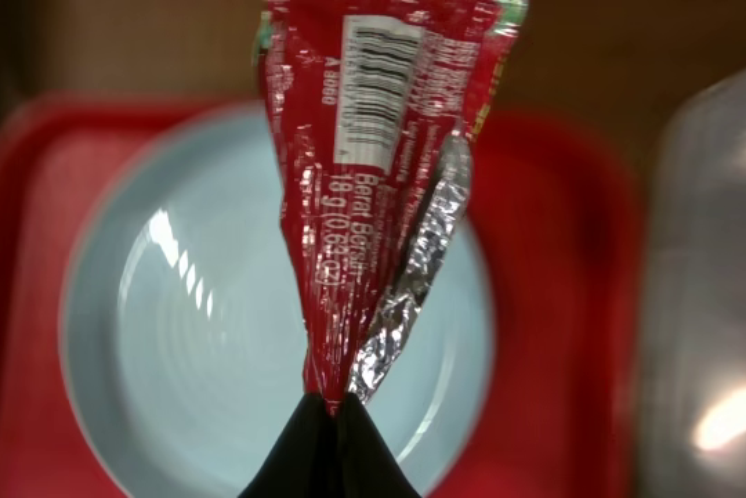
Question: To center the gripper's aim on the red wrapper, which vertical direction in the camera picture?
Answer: up

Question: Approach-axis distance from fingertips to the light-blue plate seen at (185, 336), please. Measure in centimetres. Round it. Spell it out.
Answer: ten centimetres

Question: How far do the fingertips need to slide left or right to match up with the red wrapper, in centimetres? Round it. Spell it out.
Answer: right one centimetre

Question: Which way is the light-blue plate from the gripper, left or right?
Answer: left

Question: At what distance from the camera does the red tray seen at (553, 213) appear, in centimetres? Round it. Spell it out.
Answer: nineteen centimetres

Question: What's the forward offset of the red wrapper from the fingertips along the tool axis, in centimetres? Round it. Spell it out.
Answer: three centimetres

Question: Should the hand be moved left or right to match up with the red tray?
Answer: right

